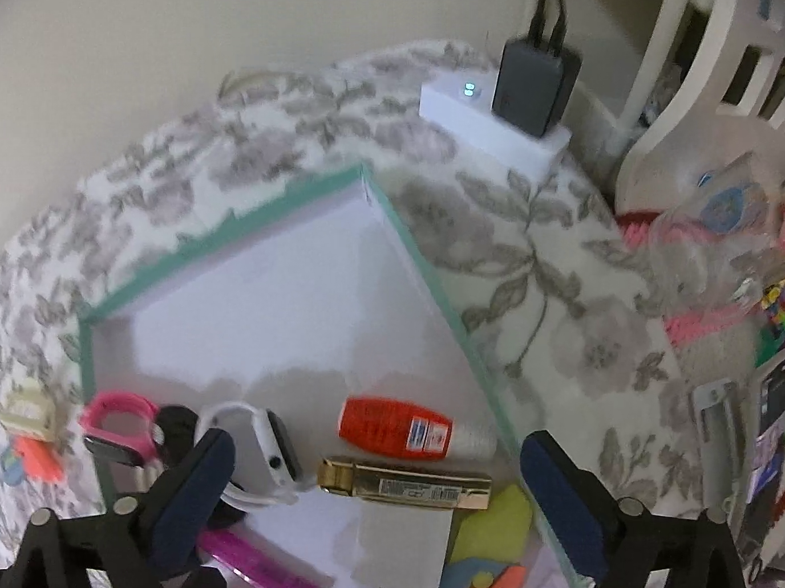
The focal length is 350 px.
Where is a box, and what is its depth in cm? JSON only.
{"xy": [442, 310], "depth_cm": 17.1}
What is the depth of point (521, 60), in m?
0.148
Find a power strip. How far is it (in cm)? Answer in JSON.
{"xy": [493, 118], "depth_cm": 20.5}
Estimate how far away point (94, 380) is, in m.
0.186
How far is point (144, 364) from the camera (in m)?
0.203
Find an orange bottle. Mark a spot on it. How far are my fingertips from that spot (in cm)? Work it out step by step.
Where the fingertips would meet: at (377, 426), depth ≈ 12.9 cm
Orange bottle: at (397, 430), depth ≈ 15.6 cm
Ahead = object depth - fingertip depth = 15.6 - 12.9 = 2.7 cm
Right of the fingertips ≈ 0.9 cm
Down from the fingertips ≈ 1.0 cm
Total distance = √(ahead² + right² + down²) = √(2.7² + 0.9² + 1.0²) = 3.0 cm
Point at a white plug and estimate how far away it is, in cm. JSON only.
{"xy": [402, 546], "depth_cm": 13.4}
